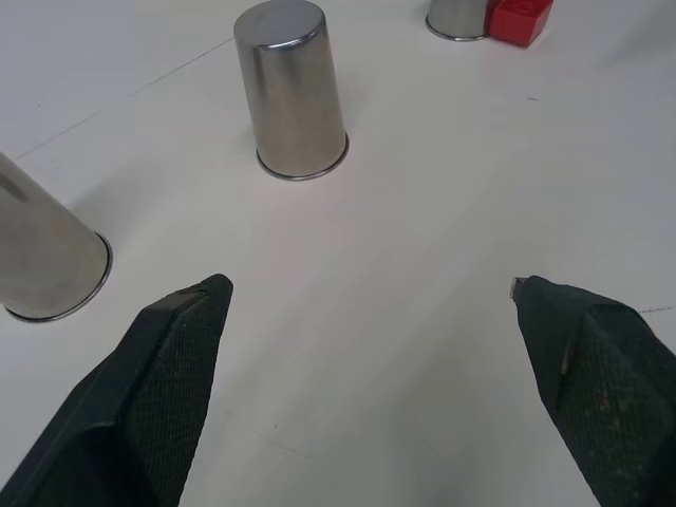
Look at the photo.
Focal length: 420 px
Tell me the distance between the camera and the spot at (x=544, y=36). [inches]
12.1 in

How far away does the spot at (x=204, y=396) sit from the point where this was shot? [inches]
3.3 in

Work out how far the spot at (x=608, y=439) is from the camera's viewpoint. [inches]
2.6 in

Depth reading at the spot at (x=609, y=353)? [inches]
2.6 in

At what distance from the camera does the spot at (x=264, y=425) appear? [inches]
7.0 in

For this image, determine the depth of the spot at (x=382, y=249). [inches]
8.7 in

